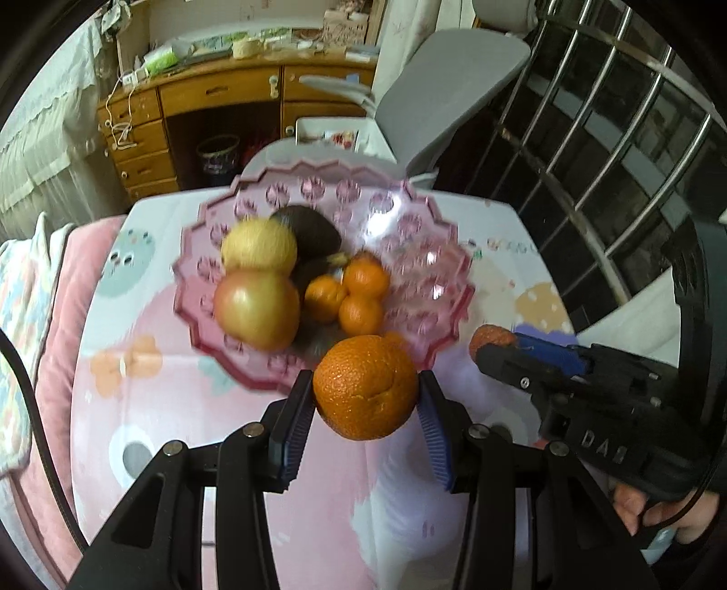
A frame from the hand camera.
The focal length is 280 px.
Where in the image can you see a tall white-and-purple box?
This image doesn't seem to have a tall white-and-purple box in it.

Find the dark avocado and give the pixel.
(314, 229)

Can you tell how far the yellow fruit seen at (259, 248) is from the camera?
Roughly 211 millimeters.

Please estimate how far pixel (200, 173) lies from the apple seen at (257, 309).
They're about 1446 millimeters apart.

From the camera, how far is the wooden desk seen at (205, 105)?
I'd say 717 millimeters.

